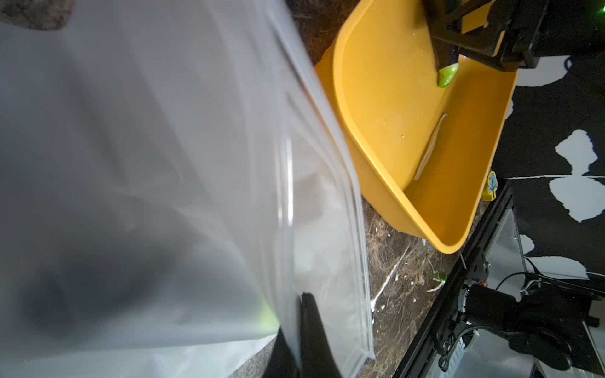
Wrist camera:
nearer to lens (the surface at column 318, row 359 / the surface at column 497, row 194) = the surface at column 318, row 359
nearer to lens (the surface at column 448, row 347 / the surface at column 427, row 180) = the surface at column 427, row 180
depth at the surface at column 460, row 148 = 0.30 meters
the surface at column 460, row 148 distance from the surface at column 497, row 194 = 0.31 meters
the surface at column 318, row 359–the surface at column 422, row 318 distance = 0.36 meters
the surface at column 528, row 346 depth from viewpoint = 0.28 meters
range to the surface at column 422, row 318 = 0.33 meters
